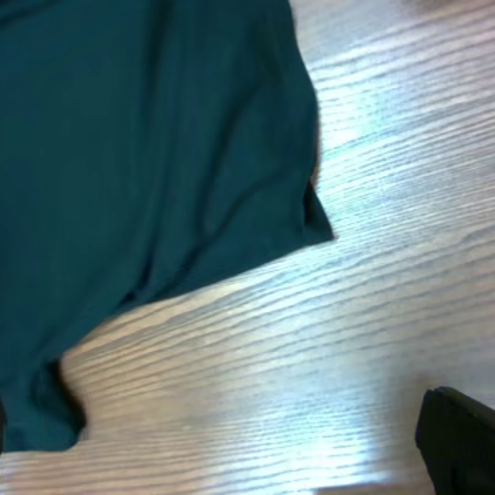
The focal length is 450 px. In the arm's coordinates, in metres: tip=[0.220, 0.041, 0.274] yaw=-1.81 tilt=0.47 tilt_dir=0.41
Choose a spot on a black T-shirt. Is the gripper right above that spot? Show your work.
Black T-shirt: at (72, 136)
Where the gripper would land: (315, 269)
Gap right in the picture ≈ -0.233 m
Gap up in the picture ≈ 0.121 m
Picture right, in the arm's axes = (cos(yaw), sin(yaw)) = (cos(-1.81), sin(-1.81)) = (-0.237, -0.972)
Picture up, in the arm's axes = (-sin(yaw), cos(yaw)) = (0.972, -0.237)
Move = gap right · picture right + gap up · picture up = -0.233 · (-0.237, -0.972) + 0.121 · (0.972, -0.237) = (0.173, 0.198) m
Target = tip + move = (0.220, 0.041) + (0.173, 0.198) = (0.393, 0.239) m
Length of the move = √(0.173² + 0.198²) = 0.263 m
Lined up (within 0.02 m)? 0.263 ≥ 0.02, so no
